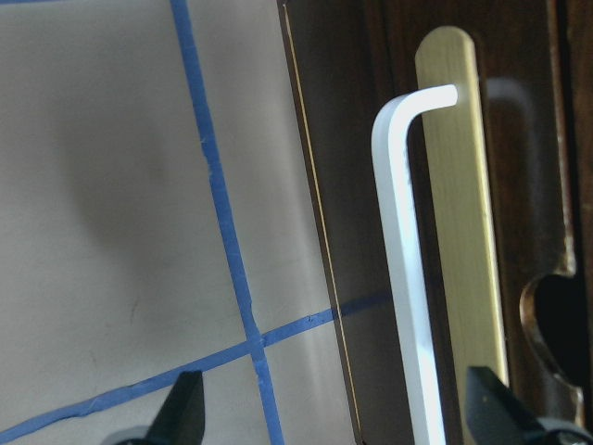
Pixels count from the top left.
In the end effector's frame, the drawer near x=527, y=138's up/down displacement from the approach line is eighty-seven millimetres up.
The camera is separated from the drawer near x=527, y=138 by one hundred thirty-six millimetres.
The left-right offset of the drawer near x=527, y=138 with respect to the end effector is sixty millimetres right.
